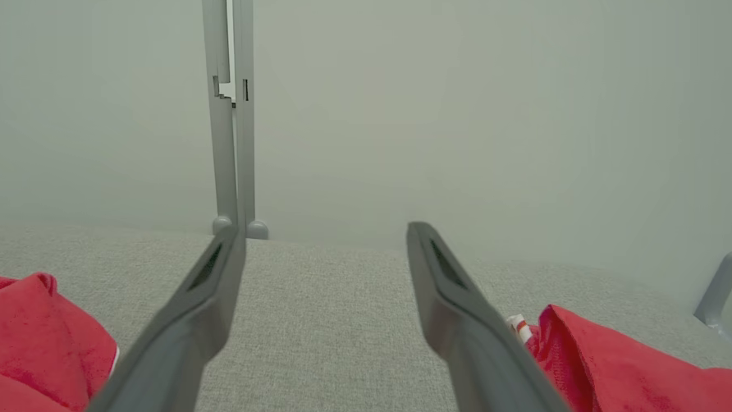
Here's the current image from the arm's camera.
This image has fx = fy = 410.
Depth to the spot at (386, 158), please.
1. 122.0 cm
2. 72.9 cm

2

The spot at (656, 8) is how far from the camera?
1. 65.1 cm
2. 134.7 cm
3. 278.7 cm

1

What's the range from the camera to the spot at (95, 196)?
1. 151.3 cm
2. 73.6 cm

2

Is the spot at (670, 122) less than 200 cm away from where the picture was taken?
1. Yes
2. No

1

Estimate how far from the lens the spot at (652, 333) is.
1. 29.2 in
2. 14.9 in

2

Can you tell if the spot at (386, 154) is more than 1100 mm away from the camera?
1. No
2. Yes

1

